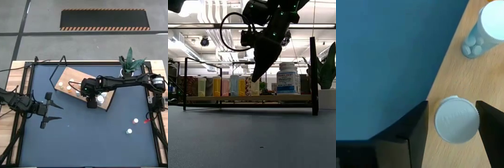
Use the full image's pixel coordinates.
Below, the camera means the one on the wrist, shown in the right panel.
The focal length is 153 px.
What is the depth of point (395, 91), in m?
0.183
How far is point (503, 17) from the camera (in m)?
0.094
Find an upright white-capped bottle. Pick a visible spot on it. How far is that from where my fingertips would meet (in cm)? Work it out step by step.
Where the fingertips would meet: at (456, 109), depth ≈ 10.9 cm
Upright white-capped bottle: at (456, 120), depth ≈ 8.6 cm
Forward = object depth - fingertip depth = 8.6 - 10.9 = -2.3 cm
Right of the fingertips ≈ -0.2 cm
Down from the fingertips ≈ 0.2 cm
Distance = √(forward² + right² + down²) = √((-2.3)² + (-0.2)² + 0.2²) = 2.3 cm
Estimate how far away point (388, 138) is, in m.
0.058
